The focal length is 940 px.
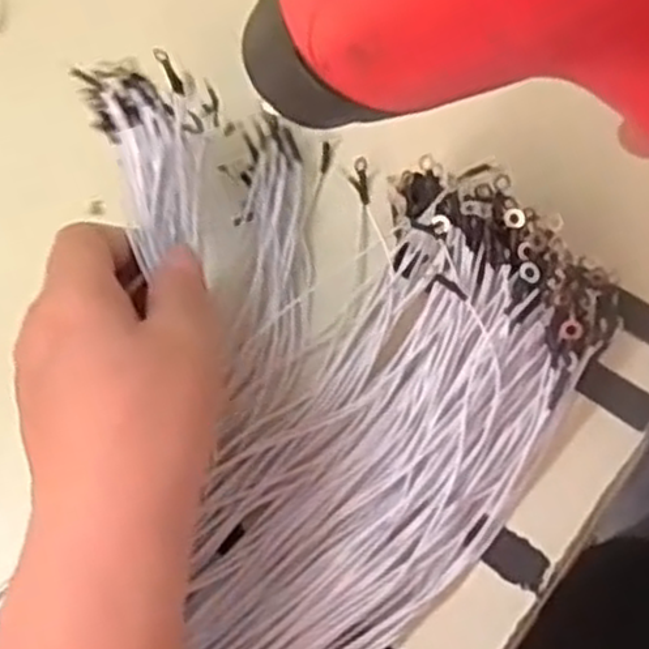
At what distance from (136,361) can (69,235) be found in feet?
0.221

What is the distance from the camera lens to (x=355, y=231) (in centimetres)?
40.4

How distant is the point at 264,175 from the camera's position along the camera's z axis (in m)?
0.405

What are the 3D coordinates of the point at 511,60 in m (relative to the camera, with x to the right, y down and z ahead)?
(0.041, -0.058, 0.201)

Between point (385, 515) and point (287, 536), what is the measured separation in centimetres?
3.5

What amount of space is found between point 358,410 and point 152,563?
4.30 inches

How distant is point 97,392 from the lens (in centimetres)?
28.5

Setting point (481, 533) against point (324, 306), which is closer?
point (481, 533)

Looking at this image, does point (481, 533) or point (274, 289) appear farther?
point (274, 289)

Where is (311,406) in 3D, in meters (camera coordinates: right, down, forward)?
(-0.005, 0.030, 0.364)

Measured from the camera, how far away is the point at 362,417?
1.174ft

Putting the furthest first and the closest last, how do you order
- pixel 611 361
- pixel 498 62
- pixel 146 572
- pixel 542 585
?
pixel 611 361, pixel 542 585, pixel 146 572, pixel 498 62

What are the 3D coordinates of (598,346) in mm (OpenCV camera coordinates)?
(103, 8, 357)

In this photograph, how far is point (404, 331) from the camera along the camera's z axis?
36.7 centimetres

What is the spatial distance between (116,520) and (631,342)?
0.204m

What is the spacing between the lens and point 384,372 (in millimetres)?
363

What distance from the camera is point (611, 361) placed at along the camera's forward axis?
0.365 m

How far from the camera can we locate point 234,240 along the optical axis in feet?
1.270

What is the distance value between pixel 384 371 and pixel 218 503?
0.077 meters

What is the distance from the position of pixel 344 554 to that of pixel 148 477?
0.085 m

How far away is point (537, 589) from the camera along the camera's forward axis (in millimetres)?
330

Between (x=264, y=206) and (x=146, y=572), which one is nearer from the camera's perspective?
(x=146, y=572)

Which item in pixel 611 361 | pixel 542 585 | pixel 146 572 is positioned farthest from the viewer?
pixel 611 361
